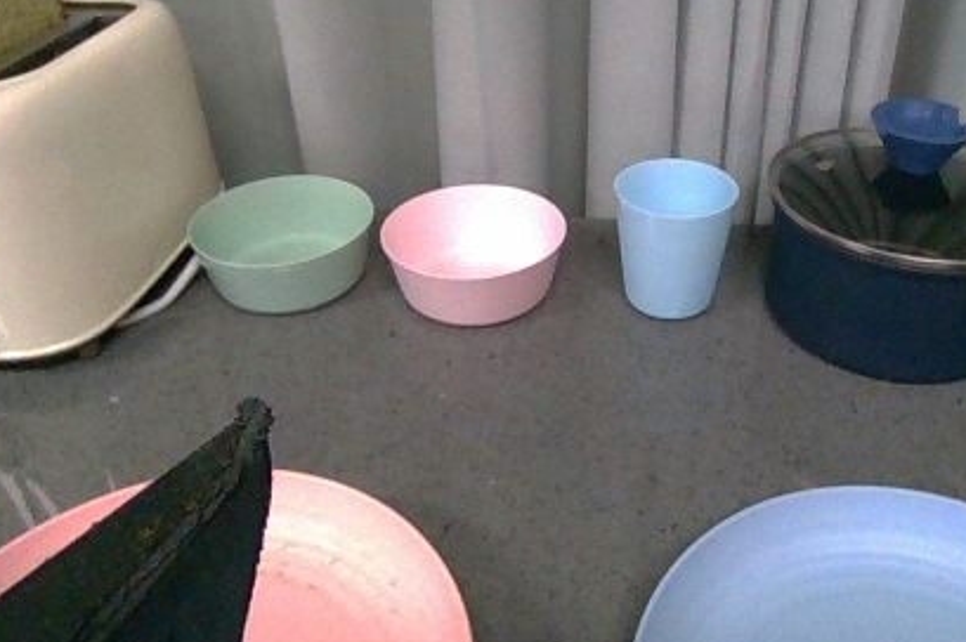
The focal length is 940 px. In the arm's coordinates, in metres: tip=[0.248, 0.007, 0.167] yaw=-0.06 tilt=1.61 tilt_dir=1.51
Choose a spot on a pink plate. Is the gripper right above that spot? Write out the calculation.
Pink plate: at (350, 624)
Going straight down, the gripper lands: below the picture
Offset right in the picture ≈ -0.106 m
Offset up in the picture ≈ 0.186 m
Picture right, in the arm's axes = (cos(yaw), sin(yaw)) = (cos(-0.06), sin(-0.06)) = (0.998, -0.060)
Picture up, in the arm's axes = (-sin(yaw), cos(yaw)) = (0.060, 0.998)
Move = offset right * picture right + offset up * picture up = -0.106 * (0.998, -0.060) + 0.186 * (0.060, 0.998) = (-0.095, 0.192) m
Target = tip + move = (0.248, 0.007) + (-0.095, 0.192) = (0.153, 0.199) m
Distance to move = sqrt((-0.095)^2 + 0.192^2) = 0.214 m
Lined up (within 0.02 m)? 0.214 >= 0.02, so no
